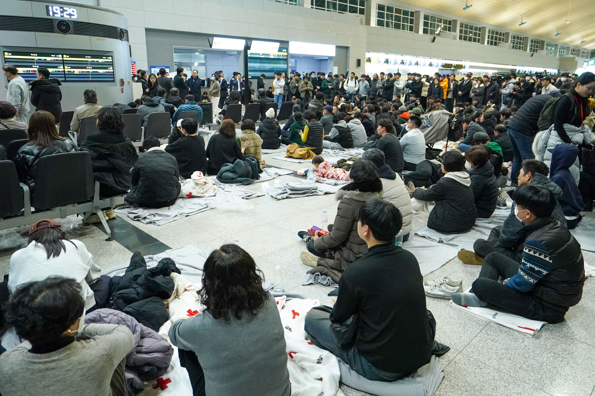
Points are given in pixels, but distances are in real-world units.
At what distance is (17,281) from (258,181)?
472cm

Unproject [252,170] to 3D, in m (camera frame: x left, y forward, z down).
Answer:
(0.76, 6.84, -0.47)

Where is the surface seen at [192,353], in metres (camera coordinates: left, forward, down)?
(0.48, 1.87, 0.72)

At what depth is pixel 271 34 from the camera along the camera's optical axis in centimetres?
1895

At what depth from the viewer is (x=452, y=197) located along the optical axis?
14.6ft

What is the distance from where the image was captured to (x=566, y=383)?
2.38 metres

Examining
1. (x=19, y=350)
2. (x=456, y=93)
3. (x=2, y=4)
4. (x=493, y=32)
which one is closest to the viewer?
(x=19, y=350)

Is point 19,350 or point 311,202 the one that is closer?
point 19,350

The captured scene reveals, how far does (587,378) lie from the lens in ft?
7.92

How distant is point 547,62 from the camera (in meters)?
44.9

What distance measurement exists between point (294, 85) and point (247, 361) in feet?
52.8

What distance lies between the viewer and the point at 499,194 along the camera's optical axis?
6.15m

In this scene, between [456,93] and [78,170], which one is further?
[456,93]

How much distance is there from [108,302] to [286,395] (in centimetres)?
156

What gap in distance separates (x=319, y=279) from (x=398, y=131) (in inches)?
265

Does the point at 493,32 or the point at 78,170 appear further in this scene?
the point at 493,32

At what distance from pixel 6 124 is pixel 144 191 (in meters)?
2.26

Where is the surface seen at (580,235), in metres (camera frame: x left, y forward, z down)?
(-3.27, 4.68, 0.43)

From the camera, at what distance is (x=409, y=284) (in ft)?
6.58

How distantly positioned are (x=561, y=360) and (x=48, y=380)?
2830 millimetres

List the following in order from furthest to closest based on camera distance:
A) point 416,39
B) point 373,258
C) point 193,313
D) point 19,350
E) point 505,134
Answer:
point 416,39 → point 505,134 → point 193,313 → point 373,258 → point 19,350

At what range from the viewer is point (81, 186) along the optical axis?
4.12m

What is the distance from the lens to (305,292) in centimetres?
338
